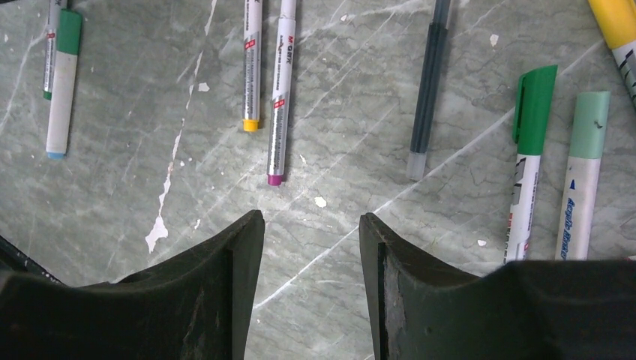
the green-capped pen at x=531, y=150 camera depth:
15.6 cm
the pale-green-capped pen at x=583, y=172 camera depth:
15.1 cm
the dark pen at x=429, y=82 camera depth:
16.8 cm
